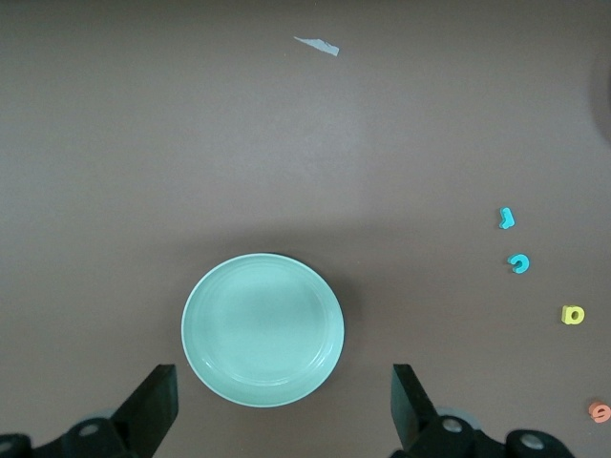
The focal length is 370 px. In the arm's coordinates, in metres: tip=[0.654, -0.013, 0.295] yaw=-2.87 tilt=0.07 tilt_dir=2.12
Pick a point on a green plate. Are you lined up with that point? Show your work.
Green plate: pixel (263, 322)
Going straight down, the gripper lands at: (295, 244)
Error right in the image ≈ -0.042 m
Error up in the image ≈ -0.098 m
Image right, in the arm's axes = (cos(yaw), sin(yaw)) = (cos(-2.87), sin(-2.87)) = (-0.963, -0.268)
Image up, in the arm's axes = (-sin(yaw), cos(yaw)) = (0.268, -0.963)
Move = error right × image right + error up × image up = -0.042 × (-0.963, -0.268) + (-0.098) × (0.268, -0.963) = (0.014, 0.106) m
Target = tip + move = (0.654, -0.013) + (0.014, 0.106) = (0.668, 0.093) m
Length of the move = √(0.014² + 0.106²) = 0.107 m
Lined up (within 0.02 m)? 0.107 ≥ 0.02, so no
